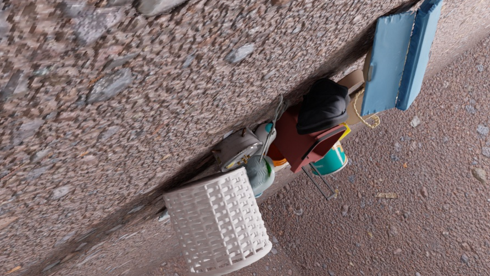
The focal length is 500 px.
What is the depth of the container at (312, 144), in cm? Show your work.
Opposite edges: (300, 102), (329, 199)
True size across the line of sight ≈ 22.8 cm
Size in the image = sqrt((329 - 300)^2 + (199 - 102)^2) = 101 px
Depth = focal length * true size / size in the image = 500 * 22.8 / 101 = 112.9 cm
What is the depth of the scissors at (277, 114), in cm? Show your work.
Opposite edges: (281, 94), (279, 166)
True size across the line of sight ≈ 14.3 cm
Size in the image = sqrt((281 - 279)^2 + (166 - 94)^2) = 72 px
Depth = focal length * true size / size in the image = 500 * 14.3 / 72 = 99.3 cm
